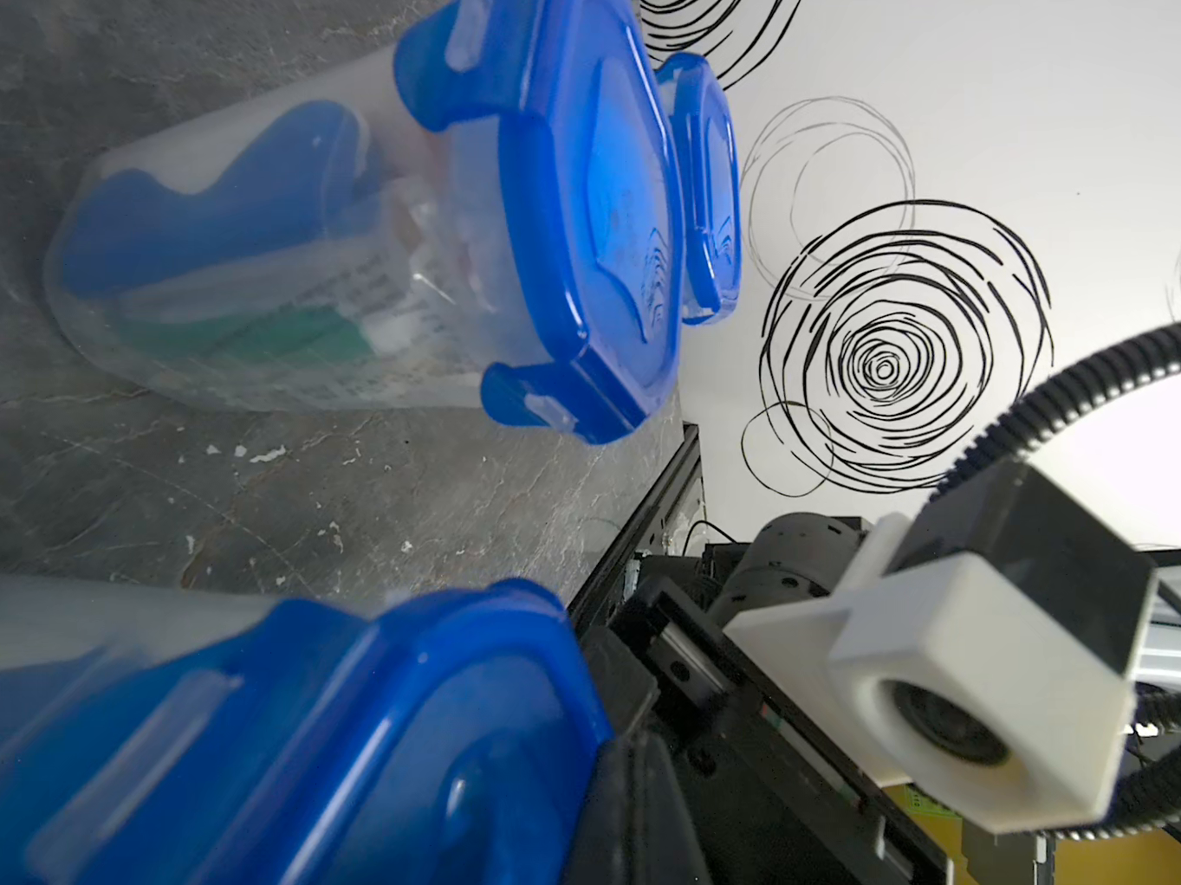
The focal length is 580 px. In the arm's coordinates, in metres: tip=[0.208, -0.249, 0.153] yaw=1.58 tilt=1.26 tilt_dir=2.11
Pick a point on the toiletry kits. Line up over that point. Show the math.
Toiletry kits: pixel (250, 291)
Where the gripper would land: (66, 642)
Gap right in the image ≈ -0.005 m (measured in the arm's xy plane; from this camera angle, the point appears right of the landing spot)
Gap up in the image ≈ 0.077 m
Image right, in the arm's axes = (cos(yaw), sin(yaw)) = (cos(1.58), sin(1.58)) = (-0.009, 1.000)
Image up, in the arm's axes = (-sin(yaw), cos(yaw)) = (-1.000, -0.009)
Move = gap right × image right + gap up × image up = -0.005 × (-0.009, 1.000) + 0.077 × (-1.000, -0.009) = (-0.077, -0.006) m
Target = tip + move = (0.208, -0.249) + (-0.077, -0.006) = (0.131, -0.255) m
Length of the move = √((-0.077)² + (-0.006)²) = 0.077 m
Already lined up (within 0.02 m)? 0.077 ≥ 0.02, so no
